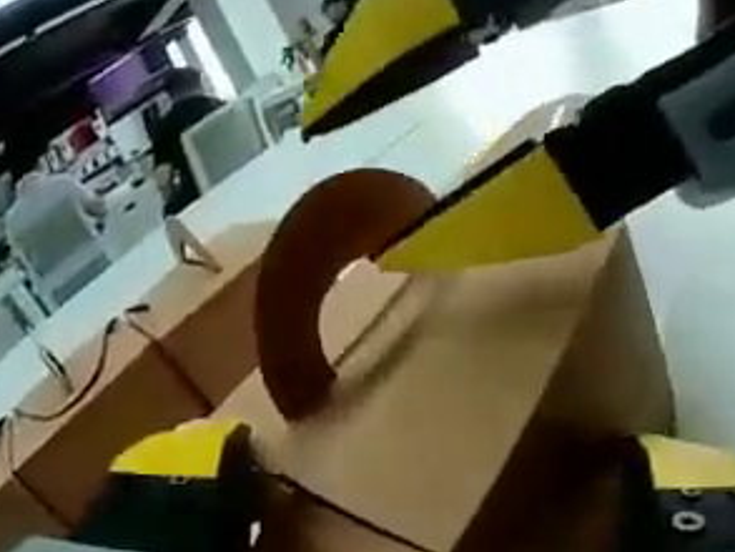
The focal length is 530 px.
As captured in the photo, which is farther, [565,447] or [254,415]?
[254,415]

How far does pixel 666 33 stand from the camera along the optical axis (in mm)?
500

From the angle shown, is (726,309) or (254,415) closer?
(254,415)

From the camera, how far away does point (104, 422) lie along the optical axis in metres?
0.215

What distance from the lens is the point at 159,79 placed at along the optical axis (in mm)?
2710

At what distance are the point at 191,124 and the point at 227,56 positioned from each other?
3631 millimetres

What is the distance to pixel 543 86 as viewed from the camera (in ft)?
1.831

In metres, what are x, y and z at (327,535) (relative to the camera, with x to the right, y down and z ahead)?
(-0.008, 0.049, 0.091)

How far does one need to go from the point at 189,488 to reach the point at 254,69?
5722mm

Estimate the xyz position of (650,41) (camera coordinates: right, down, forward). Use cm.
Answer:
(33.0, -26.7, 50.8)

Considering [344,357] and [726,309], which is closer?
[344,357]

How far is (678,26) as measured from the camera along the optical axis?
0.502 m

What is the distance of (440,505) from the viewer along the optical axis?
0.083 meters

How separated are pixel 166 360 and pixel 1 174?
5.874 meters

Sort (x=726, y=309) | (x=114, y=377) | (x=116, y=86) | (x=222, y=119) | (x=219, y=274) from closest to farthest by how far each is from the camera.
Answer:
(x=726, y=309)
(x=114, y=377)
(x=219, y=274)
(x=222, y=119)
(x=116, y=86)

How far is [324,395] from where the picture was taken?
4.70 inches

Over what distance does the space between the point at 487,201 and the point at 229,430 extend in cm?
7.4

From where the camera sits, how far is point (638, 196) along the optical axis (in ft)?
0.287

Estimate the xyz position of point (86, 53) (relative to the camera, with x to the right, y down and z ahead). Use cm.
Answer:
(-318.6, -229.3, 487.8)

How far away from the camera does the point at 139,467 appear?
9.4cm

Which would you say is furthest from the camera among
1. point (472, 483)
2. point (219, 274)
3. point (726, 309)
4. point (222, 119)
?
point (222, 119)

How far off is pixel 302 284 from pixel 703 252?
197 millimetres

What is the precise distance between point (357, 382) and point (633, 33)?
65.9 cm
